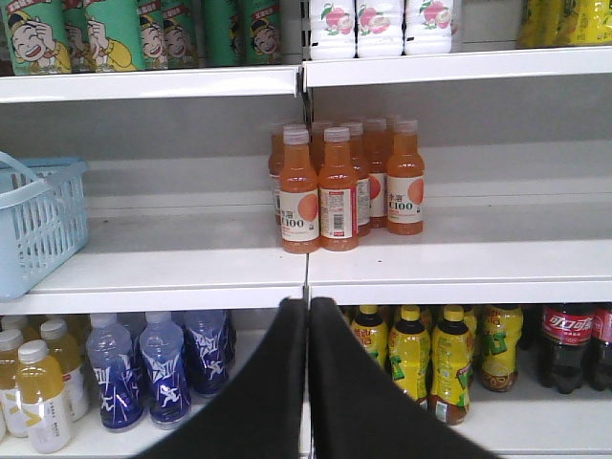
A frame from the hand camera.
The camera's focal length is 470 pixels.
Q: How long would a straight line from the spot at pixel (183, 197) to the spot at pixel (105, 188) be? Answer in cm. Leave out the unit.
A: 16.2
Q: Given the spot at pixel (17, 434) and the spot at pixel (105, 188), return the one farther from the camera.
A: spot at pixel (105, 188)
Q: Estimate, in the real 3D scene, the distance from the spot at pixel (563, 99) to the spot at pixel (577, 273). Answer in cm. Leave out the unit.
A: 40.0
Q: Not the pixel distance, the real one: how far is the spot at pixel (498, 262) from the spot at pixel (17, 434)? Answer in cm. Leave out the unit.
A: 83.5
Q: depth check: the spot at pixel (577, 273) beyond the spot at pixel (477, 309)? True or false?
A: False
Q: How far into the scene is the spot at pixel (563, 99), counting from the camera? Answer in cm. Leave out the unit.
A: 89.8
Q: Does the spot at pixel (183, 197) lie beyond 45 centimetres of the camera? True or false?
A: True
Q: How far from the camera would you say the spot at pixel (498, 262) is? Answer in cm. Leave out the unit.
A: 70.3
